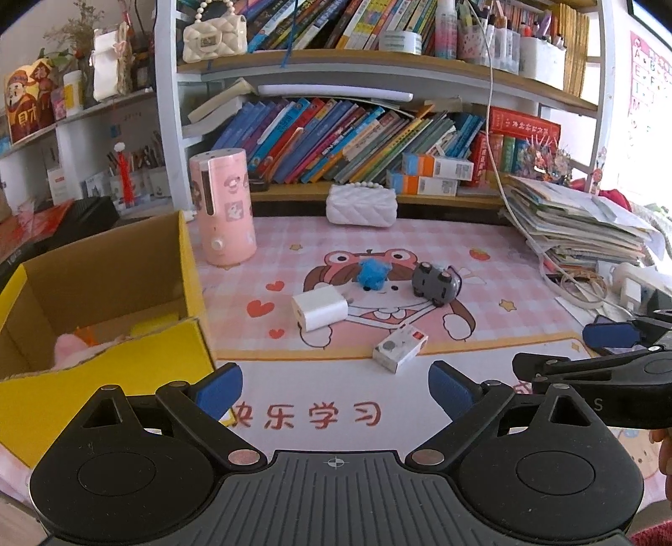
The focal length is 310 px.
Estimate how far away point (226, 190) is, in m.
0.384
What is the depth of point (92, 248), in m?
0.282
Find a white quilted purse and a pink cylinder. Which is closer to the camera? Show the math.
White quilted purse: pixel (361, 206), depth ≈ 52.2 cm
Pink cylinder: pixel (221, 208), depth ≈ 39.3 cm
Comparison: 39.3 < 52.2
Closer to the camera: pink cylinder
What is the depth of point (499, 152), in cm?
64.7
